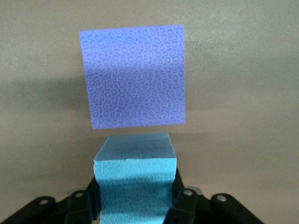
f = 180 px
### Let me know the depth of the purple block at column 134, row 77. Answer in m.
~0.103 meters.

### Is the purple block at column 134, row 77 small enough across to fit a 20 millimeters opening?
No.

